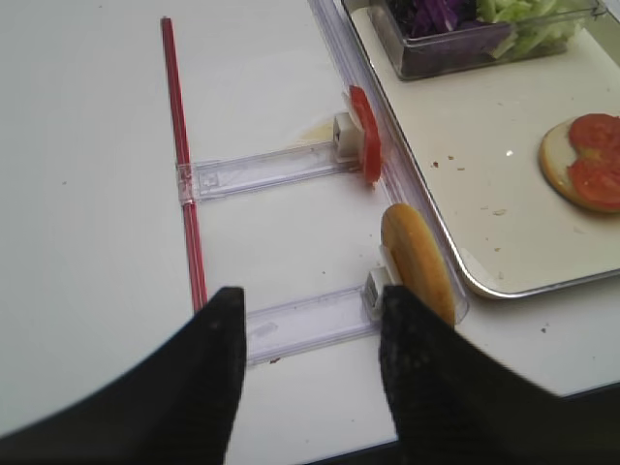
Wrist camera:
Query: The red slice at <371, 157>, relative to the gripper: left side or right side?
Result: right
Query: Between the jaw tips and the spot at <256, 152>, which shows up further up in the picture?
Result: the spot at <256, 152>
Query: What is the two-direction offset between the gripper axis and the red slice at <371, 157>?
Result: right by 47 mm; down by 23 mm
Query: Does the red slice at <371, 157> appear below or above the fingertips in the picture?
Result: above
